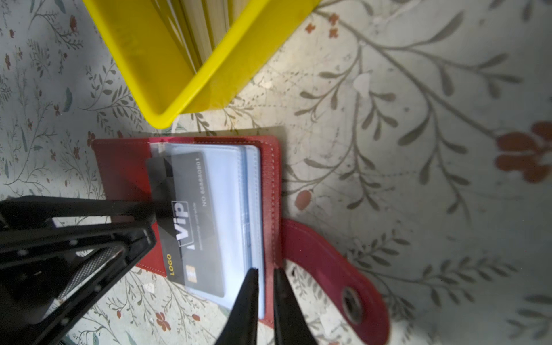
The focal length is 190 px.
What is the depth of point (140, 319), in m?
0.191
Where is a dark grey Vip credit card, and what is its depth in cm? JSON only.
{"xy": [179, 183], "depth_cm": 11.2}
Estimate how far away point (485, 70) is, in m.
0.064
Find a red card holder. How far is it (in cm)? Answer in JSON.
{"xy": [315, 254], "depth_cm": 9.4}
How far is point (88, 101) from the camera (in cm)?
17.3
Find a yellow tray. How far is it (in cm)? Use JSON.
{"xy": [140, 48], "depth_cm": 9.2}
